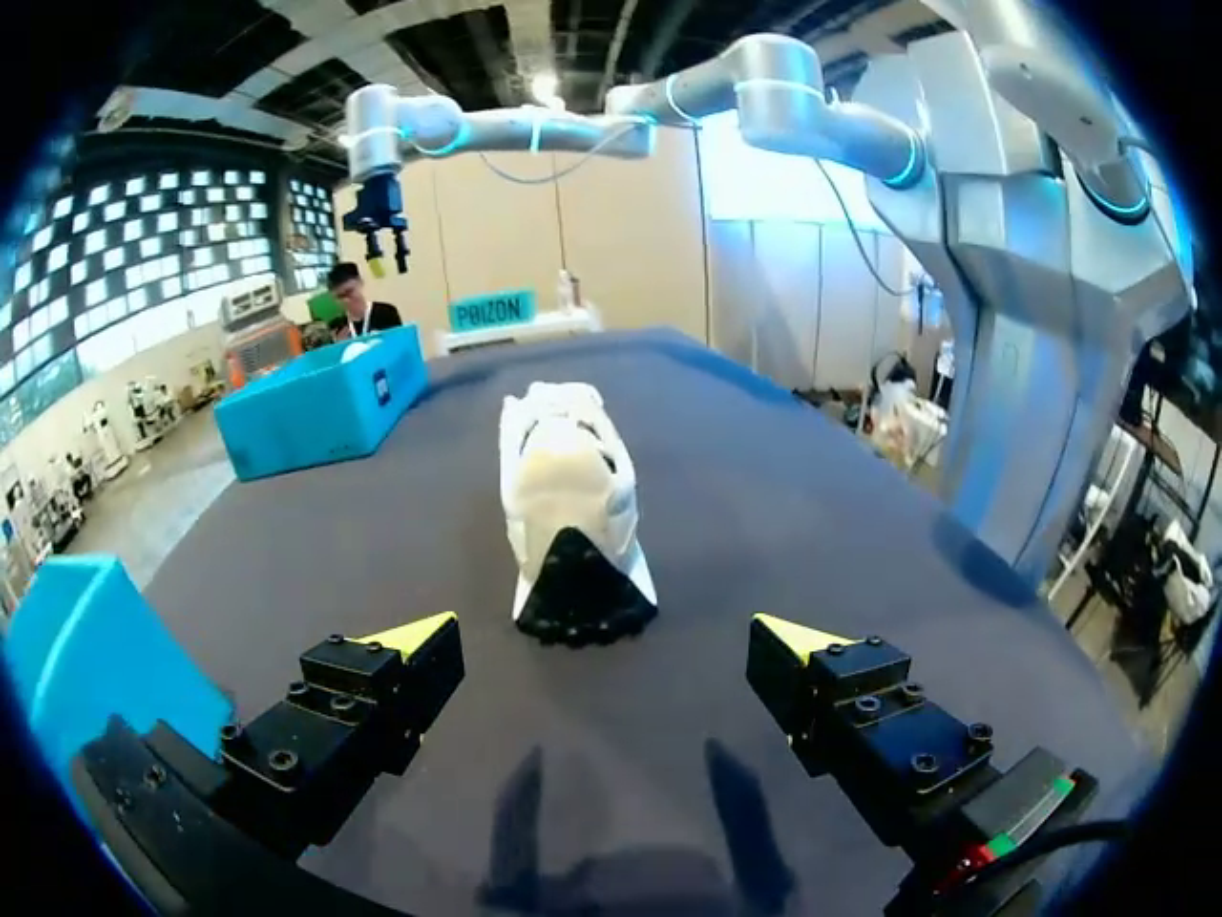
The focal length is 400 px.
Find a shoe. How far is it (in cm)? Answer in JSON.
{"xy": [566, 478], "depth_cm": 19.9}
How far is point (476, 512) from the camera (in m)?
0.371
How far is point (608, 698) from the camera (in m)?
0.198
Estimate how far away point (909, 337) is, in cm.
220.4
